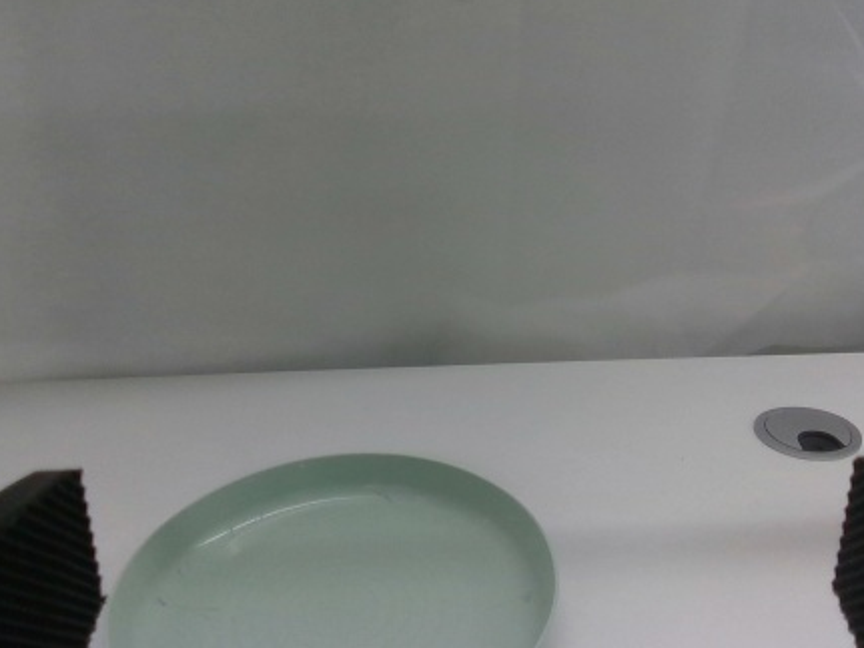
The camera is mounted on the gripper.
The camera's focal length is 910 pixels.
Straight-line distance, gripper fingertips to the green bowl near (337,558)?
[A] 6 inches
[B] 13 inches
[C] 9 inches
[B] 13 inches
